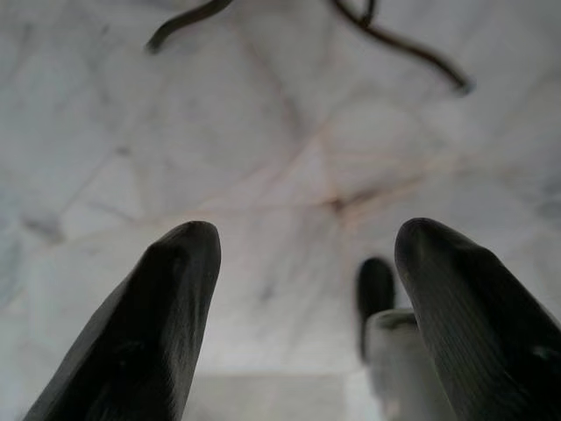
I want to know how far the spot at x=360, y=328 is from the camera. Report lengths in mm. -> The depth is 660mm.
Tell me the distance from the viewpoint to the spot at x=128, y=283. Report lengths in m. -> Roughly 0.065m from the viewpoint.
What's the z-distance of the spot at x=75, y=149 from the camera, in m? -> 0.837m or so.
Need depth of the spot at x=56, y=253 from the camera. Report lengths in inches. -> The depth is 32.4in.
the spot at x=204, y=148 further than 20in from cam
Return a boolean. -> True
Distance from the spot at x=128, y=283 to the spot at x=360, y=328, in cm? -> Estimated: 65.1cm.
